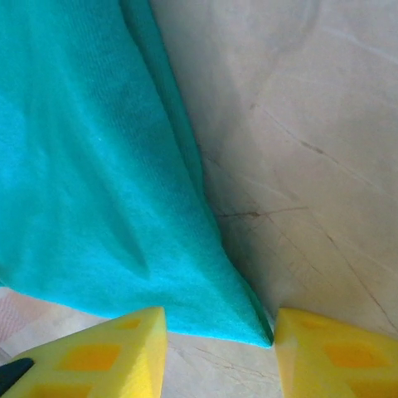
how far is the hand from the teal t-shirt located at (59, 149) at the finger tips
7.0cm.

